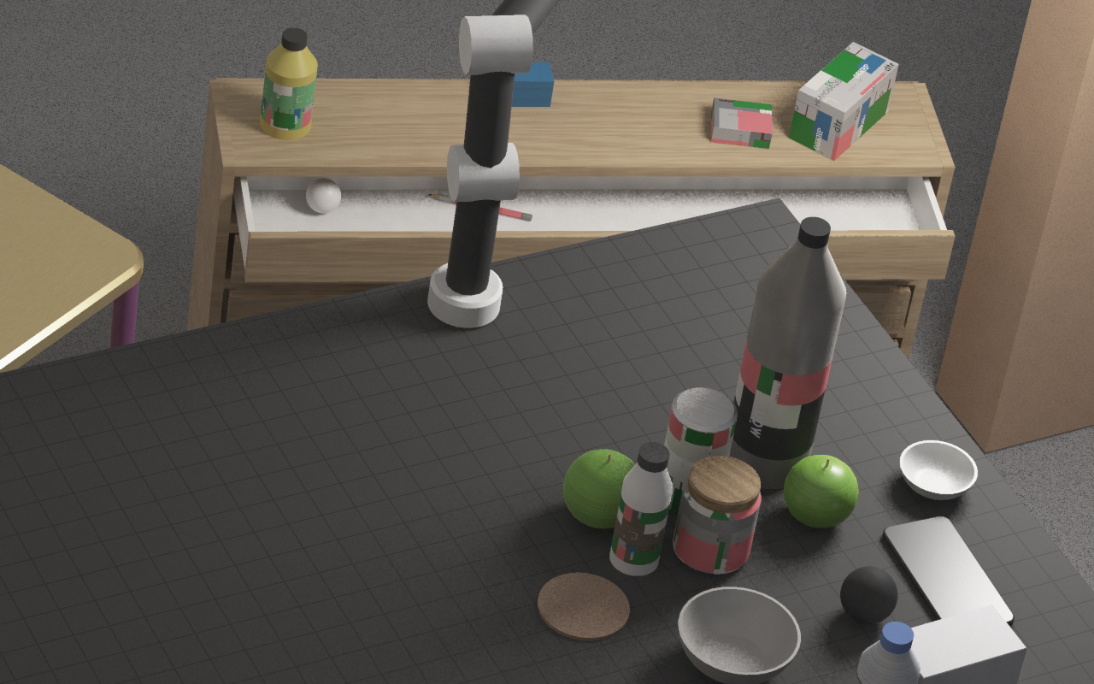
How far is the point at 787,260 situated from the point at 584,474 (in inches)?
11.51

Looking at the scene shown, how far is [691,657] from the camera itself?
4.011 metres

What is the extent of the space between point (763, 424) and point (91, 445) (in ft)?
2.211

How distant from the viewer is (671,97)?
522.2cm

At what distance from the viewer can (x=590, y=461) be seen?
4.152 metres

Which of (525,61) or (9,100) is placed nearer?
(525,61)

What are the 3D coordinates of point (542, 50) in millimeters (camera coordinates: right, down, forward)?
(-7, -421, 6031)

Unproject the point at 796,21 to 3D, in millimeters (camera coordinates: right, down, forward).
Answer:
(368, -471, 6161)

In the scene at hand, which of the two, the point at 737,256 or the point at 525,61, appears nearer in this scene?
the point at 525,61

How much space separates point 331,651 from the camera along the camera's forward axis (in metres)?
4.007

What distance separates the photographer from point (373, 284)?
5166mm

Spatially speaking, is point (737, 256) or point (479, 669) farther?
point (737, 256)

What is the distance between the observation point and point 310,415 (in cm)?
425.9

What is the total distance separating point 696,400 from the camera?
4.164m

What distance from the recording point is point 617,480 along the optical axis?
413.9 cm

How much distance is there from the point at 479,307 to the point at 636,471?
1.228 ft

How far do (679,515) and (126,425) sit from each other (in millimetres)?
565

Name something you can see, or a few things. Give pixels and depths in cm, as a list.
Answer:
- bottle [643,512]: 408.4 cm
- ball [868,595]: 409.1 cm
